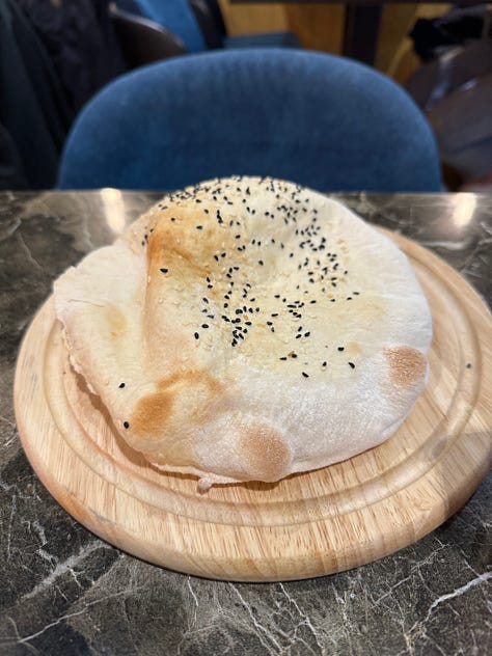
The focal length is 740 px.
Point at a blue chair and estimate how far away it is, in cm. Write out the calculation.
Location: (251, 126)
Endpoints: (74, 126), (426, 126)
Size in pixels = 426 − 74 = 352 px
True size ≈ 39.1 cm
Distance = focal length × true size ÷ size in pixels = 740 × 39.1 ÷ 352 = 82.2 cm
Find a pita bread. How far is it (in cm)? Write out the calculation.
Location: (248, 330)
Endpoints: (58, 318), (429, 346)
Size in pixels = √((429 − 58)² + (346 − 318)²) = 372 px
True size ≈ 25.3 cm
Distance = focal length × true size ÷ size in pixels = 740 × 25.3 ÷ 372 = 50.3 cm
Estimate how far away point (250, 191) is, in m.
0.58
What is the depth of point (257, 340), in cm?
50.0
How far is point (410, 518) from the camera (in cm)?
46.1
